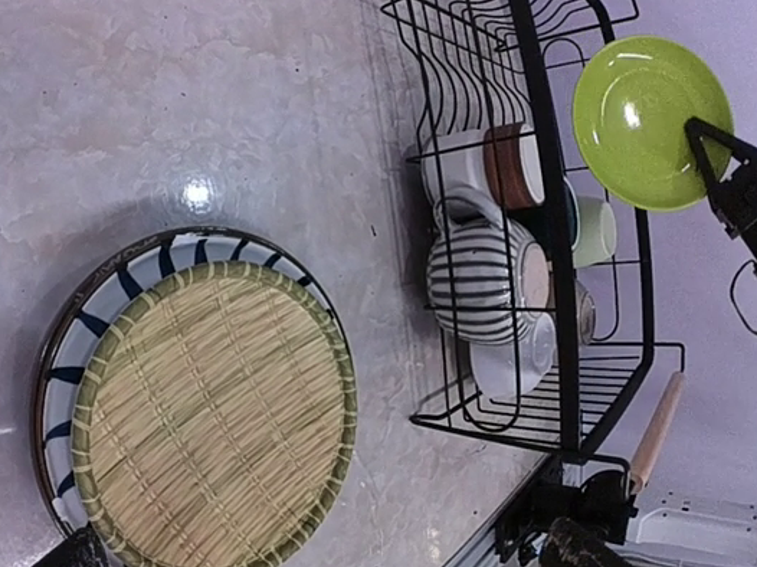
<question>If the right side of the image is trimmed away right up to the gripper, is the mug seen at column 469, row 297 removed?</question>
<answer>yes</answer>
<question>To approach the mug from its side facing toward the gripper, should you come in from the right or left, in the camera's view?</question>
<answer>left</answer>
